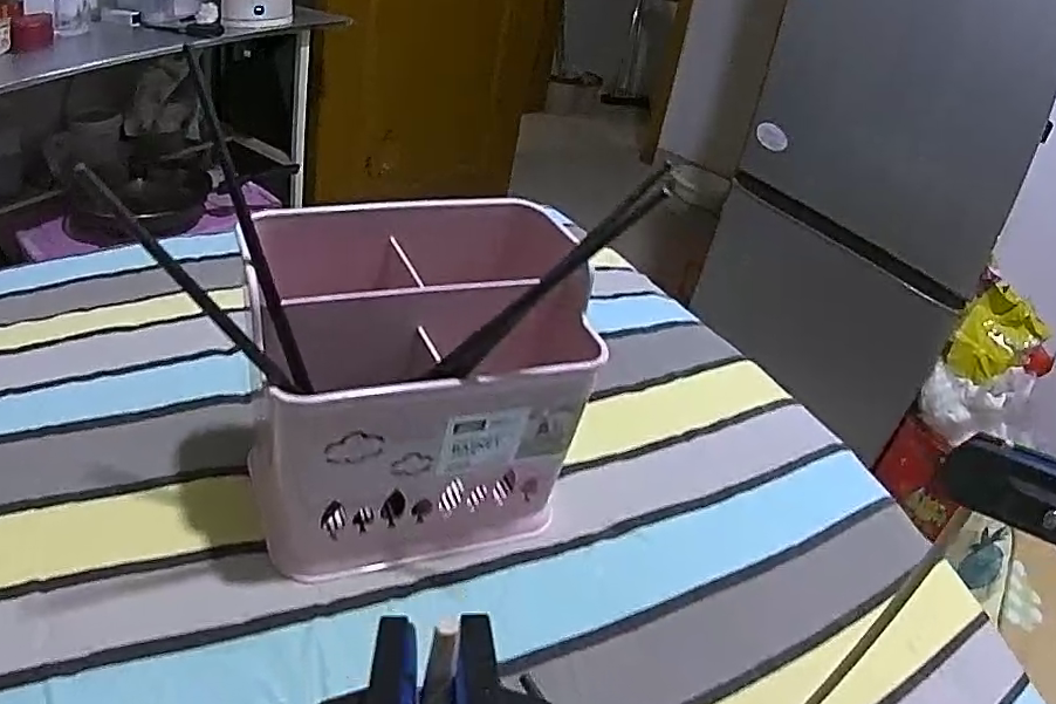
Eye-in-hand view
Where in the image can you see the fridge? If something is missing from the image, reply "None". (885, 139)
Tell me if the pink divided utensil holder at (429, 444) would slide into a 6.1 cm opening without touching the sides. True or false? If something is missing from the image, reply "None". False
